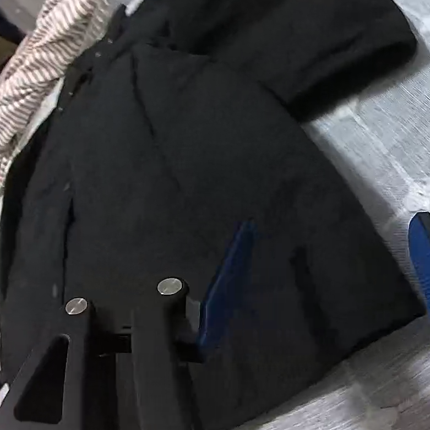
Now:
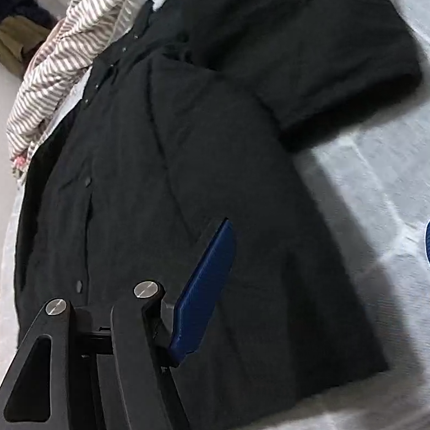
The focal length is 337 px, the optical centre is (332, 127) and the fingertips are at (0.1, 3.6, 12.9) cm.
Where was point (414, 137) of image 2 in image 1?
[413, 102]
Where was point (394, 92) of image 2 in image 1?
[388, 64]
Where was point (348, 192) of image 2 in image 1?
[353, 158]
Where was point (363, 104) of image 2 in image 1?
[360, 75]
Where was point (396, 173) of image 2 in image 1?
[399, 136]
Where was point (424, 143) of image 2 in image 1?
[423, 106]
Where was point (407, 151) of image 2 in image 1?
[408, 115]
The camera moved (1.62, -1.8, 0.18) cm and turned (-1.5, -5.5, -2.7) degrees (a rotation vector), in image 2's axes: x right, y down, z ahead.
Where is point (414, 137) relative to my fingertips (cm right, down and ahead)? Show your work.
Match in image 1: (413, 102)
Lens distortion: small
Corrected for the turn = (413, 102) rotated by (1.5, 5.5, 2.7) degrees = (450, 97)
Disparity in y = 97 − 137 = -40 px
Pixels from centre = 97 − 127 = -30 px
Depth = (focal length × move down − pixels from centre × move ahead) / disparity = (337 × (-1.8) − (-30) × 0.18) / (-40) = (-606.6 − (-5.4)) / (-40) = -601.2 / (-40) = 15.0 cm
Right of the camera = (x − centre x) × depth / focal length = (414 − 332) × 15.0 / 337 = 3.6 cm
Down from the camera = (y − centre y) × depth / focal length = (137 − 127) × 15.0 / 337 = 0.4 cm
Offset = (right, down, depth) − fingertips = (3.6, 0.4, 15.0) − (0.1, 3.6, 12.9) = (3.5, -3.2, 2.1) cm
Between the fingers? no
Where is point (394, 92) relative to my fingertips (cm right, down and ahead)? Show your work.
Match in image 1: (388, 64)
Lens distortion: small
Corrected for the turn = (388, 64) rotated by (1.5, 5.5, 2.7) degrees = (425, 57)
Disparity in y = 57 − 92 = -35 px
Pixels from centre = 57 − 127 = -70 px
Depth = (focal length × move down − pixels from centre × move ahead) / disparity = (337 × (-1.8) − (-70) × 0.18) / (-35) = (-606.6 − (-12.6)) / (-35) = -594 / (-35) = 17.0 cm
Right of the camera = (x − centre x) × depth / focal length = (394 − 332) × 17.0 / 337 = 3.1 cm
Down from the camera = (y − centre y) × depth / focal length = (92 − 127) × 17.0 / 337 = -1.8 cm
Offset = (right, down, depth) − fingertips = (3.1, -1.8, 17.0) − (0.1, 3.6, 12.9) = (3.0, -5.4, 4.1) cm
Between the fingers? no
